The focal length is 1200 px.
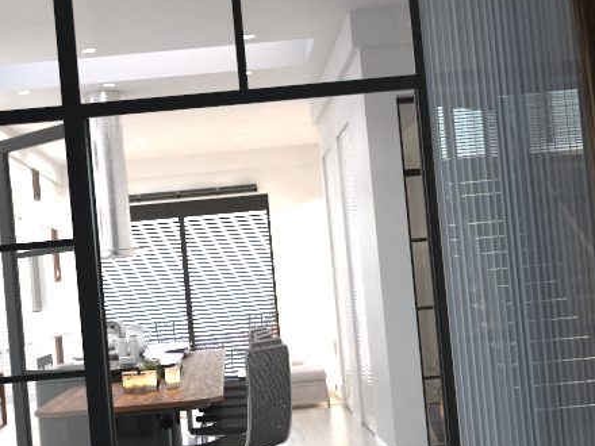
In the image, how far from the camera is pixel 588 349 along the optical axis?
14.6ft

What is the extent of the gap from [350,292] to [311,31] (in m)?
6.64

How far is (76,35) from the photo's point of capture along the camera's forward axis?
4.69m

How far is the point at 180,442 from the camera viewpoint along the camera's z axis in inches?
333

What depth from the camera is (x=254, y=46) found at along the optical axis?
4732 mm

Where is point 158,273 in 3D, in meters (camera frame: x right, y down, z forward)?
(-2.04, 0.74, 17.51)

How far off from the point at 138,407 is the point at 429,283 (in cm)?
329

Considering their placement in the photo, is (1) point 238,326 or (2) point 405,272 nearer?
(2) point 405,272

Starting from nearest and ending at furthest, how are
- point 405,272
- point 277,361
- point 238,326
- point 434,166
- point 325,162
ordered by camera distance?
point 434,166 → point 277,361 → point 405,272 → point 325,162 → point 238,326

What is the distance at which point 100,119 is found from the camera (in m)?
11.2

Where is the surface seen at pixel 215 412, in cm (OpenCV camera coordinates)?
(-62, 144, 905)

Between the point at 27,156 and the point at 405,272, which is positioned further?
the point at 405,272

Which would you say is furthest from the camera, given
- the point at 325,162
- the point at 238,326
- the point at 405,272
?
the point at 238,326

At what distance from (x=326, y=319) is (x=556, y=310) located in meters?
12.8

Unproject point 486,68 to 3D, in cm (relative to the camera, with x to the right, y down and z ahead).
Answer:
(70, -57, 452)

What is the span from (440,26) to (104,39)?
51.1 inches

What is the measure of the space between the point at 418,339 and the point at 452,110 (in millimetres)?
4759

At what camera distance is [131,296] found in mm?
17470

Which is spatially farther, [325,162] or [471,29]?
[325,162]

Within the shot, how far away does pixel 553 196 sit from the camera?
4.51 m

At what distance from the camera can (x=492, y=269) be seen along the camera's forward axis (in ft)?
14.6

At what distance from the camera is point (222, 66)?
4717mm

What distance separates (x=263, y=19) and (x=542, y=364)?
5.59 feet
